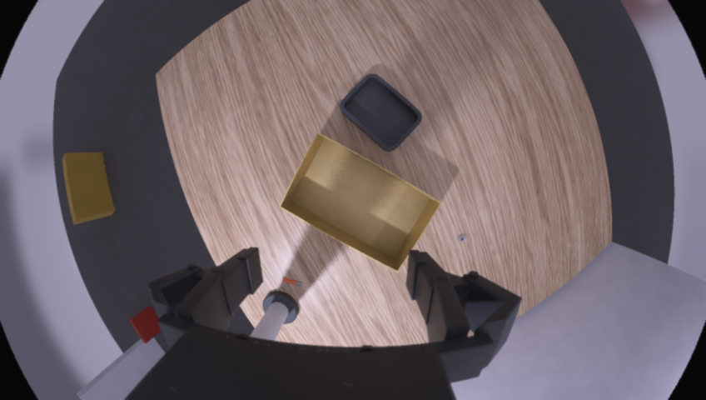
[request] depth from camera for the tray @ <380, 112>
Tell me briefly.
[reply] It's about 43.8 centimeters away.
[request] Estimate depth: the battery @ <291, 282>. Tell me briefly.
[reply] Depth: 49.2 centimeters.
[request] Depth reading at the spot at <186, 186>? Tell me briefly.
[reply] Approximately 48.9 centimeters.
